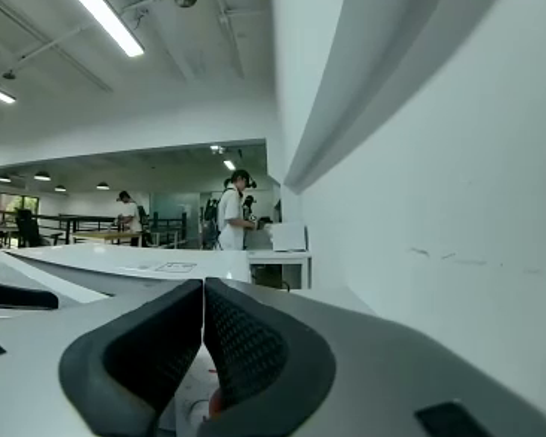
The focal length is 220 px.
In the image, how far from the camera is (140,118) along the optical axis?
8.912ft

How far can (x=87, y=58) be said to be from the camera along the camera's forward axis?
1.884m

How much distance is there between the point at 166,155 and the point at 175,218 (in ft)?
4.835

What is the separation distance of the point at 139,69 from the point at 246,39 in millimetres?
1745

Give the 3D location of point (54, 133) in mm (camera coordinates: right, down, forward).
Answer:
(-3921, -1397, 2647)

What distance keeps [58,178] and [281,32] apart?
6.011 metres

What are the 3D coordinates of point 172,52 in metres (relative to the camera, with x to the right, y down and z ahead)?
(-1.127, -1.982, 2.042)

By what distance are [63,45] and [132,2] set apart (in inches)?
56.96

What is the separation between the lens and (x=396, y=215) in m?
0.630

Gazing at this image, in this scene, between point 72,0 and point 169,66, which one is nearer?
point 72,0

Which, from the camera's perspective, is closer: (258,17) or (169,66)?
(258,17)

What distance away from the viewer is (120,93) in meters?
2.691

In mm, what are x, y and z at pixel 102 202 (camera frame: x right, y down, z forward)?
(-3684, -210, 4026)

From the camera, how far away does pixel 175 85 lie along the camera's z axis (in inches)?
106.89

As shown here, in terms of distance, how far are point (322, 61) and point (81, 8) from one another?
2826 mm

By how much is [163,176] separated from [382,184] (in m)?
4.849

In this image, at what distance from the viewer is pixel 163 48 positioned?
2.094 m

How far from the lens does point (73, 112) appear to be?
2.651 metres

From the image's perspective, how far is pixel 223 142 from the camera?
9.132 feet

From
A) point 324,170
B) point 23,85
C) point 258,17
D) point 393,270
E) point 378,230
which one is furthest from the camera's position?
point 23,85

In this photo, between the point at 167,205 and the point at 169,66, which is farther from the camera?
the point at 167,205

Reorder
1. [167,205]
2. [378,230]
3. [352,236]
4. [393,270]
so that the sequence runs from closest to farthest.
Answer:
[393,270], [378,230], [352,236], [167,205]

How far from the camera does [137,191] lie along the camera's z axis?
4502 mm
